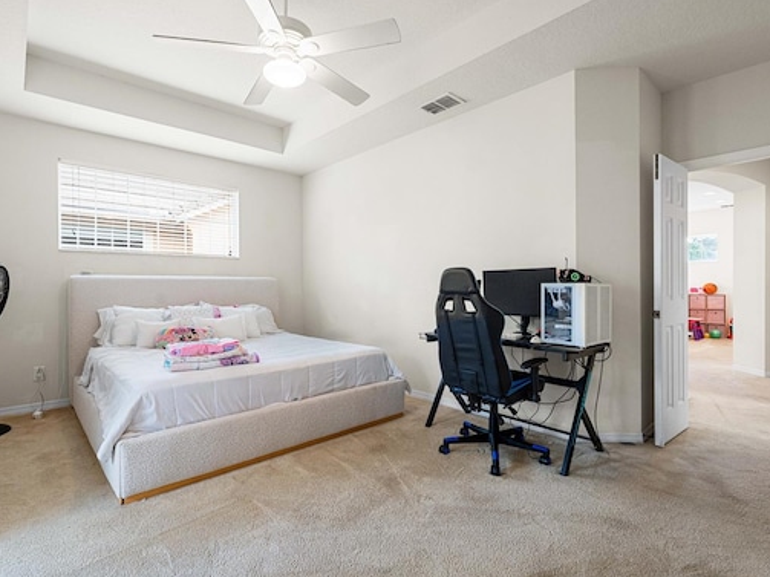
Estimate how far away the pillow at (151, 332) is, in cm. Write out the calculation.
Edge pixels: (136, 325), (171, 325)
Actual span ≈ 31.5 cm
Span in pixels = 171 - 136 = 35 px
Focal length ≈ 410 px
Distance = focal length × actual span / span in pixels = 410 × 31.5 / 35 = 369.0 cm
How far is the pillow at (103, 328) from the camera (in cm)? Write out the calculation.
Edge pixels: (107, 307), (101, 345)
Actual span ≈ 35.9 cm
Span in pixels = √((107 - 101)² + (345 - 307)²) = 38 px
Distance = focal length × actual span / span in pixels = 410 × 35.9 / 38 = 387.3 cm
